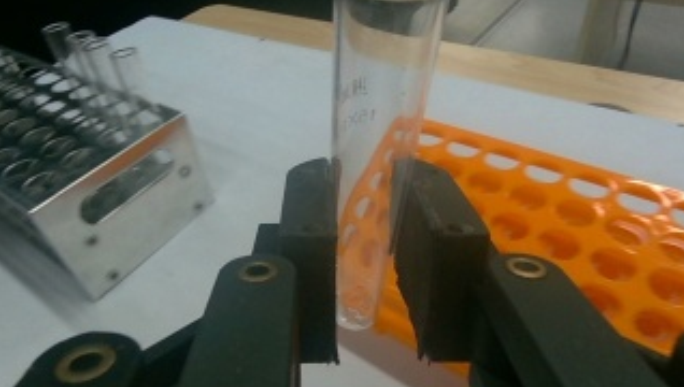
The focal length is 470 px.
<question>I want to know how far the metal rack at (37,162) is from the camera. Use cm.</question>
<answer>25.5 cm</answer>
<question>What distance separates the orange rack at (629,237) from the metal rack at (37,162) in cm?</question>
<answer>30.4 cm</answer>
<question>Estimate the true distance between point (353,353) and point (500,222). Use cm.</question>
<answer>9.7 cm</answer>
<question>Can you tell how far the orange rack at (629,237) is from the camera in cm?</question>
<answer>21.3 cm</answer>
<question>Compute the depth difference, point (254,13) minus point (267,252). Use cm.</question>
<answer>54.6 cm</answer>
